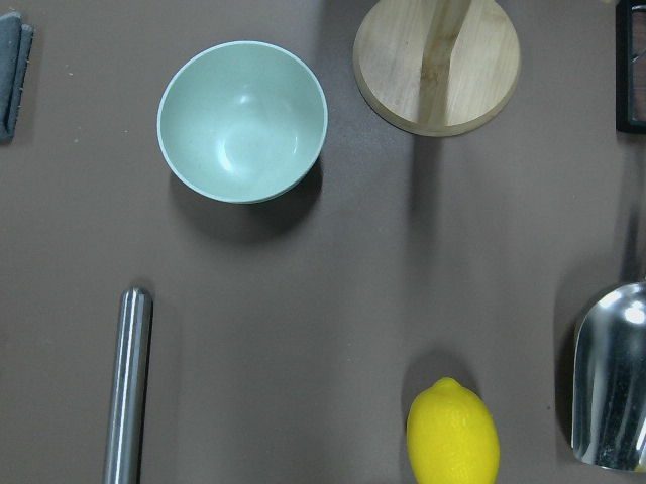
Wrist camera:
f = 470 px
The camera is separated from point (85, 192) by 41.9 centimeters.
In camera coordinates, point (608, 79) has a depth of 42.1 centimeters.
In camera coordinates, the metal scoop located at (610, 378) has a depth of 36.4 centimeters.
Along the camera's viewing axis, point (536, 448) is 36.9 centimeters out.
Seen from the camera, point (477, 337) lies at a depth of 38.5 centimeters.
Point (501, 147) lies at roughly 41.3 centimeters from the camera.
